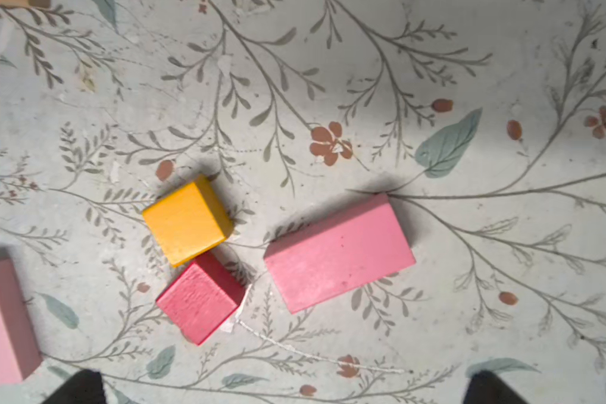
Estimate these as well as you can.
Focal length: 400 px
What's the actual width across the magenta-red cube at pixel (200,298)? Answer: Roughly 3 centimeters.
Please give distance of the pink slab at pixel (339,252) from the orange cube at pixel (187,221). Answer: Roughly 7 centimeters.
what depth is the pink slab at pixel (339,252) at Answer: Roughly 17 centimeters.
